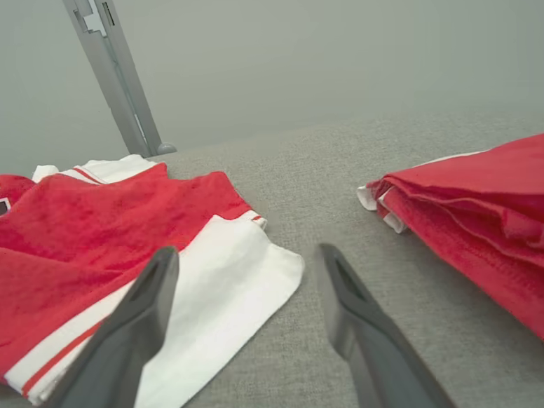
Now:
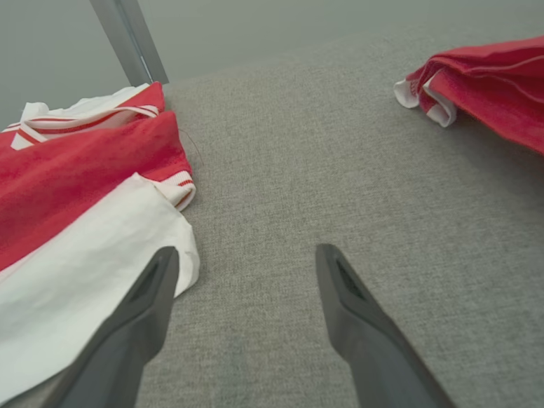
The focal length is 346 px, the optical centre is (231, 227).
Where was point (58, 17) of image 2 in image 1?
[60, 81]
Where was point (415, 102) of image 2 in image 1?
[374, 206]
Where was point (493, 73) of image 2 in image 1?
[432, 201]
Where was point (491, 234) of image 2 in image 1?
[431, 342]
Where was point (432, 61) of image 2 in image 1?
[385, 179]
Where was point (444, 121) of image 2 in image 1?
[397, 228]
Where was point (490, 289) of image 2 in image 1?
hidden
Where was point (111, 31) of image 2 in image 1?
[109, 96]
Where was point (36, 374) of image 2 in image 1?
out of view
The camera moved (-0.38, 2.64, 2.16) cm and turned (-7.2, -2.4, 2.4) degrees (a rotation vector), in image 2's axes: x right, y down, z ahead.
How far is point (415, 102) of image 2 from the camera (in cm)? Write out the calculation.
Same point in image 1: (374, 206)
Lens distortion: small
Without the rotation = (374, 206) rotated by (7.2, 2.4, -2.4) degrees = (392, 154)
Parallax in y = 154 − 102 = 52 px
Pixels from centre = 154 − 227 = -73 px
Depth = (focal length × move down − pixels from centre × move ahead) / parallax = (346 × 2.64 − (-73) × 2.16) / 52 = (913.44 − (-157.68)) / 52 = 1071.12 / 52 = 20.6 cm
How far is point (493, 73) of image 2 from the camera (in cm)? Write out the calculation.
Same point in image 1: (432, 201)
Lens distortion: too large to triangulate
Depth ≈ 14.0 cm
